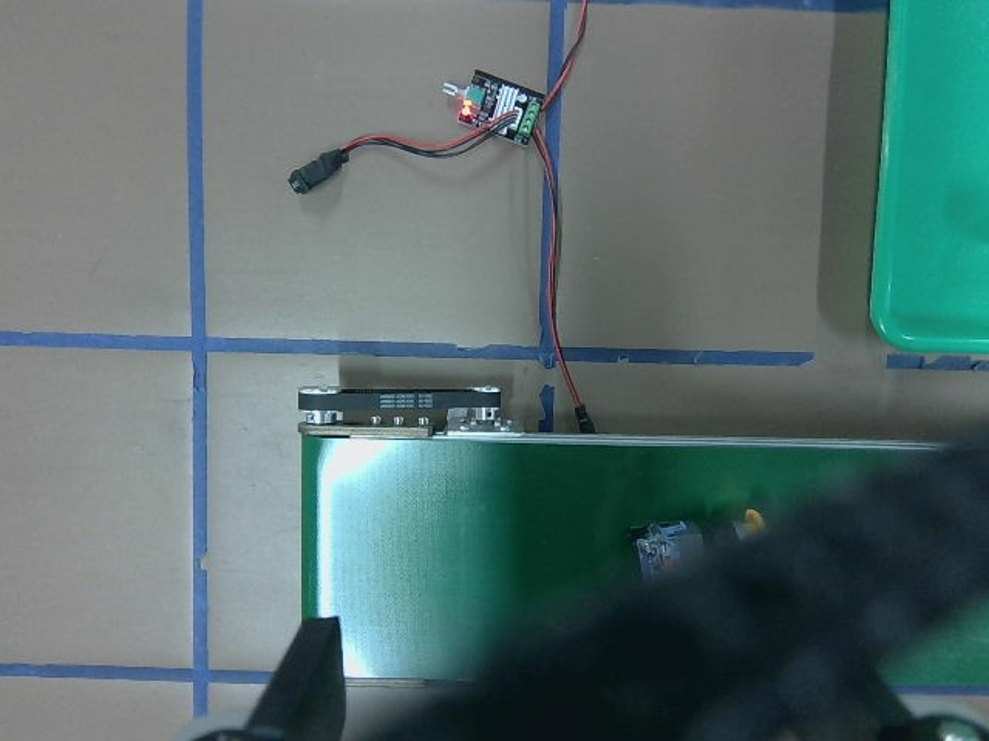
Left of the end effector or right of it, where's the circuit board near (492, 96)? Left for the circuit board near (492, 96).
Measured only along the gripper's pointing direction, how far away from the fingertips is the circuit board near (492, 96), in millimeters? 339 mm.
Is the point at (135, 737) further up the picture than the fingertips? No.
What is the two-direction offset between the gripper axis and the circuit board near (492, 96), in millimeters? Move the gripper 19 mm left and 204 mm up.
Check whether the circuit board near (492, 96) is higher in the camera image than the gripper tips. Yes.
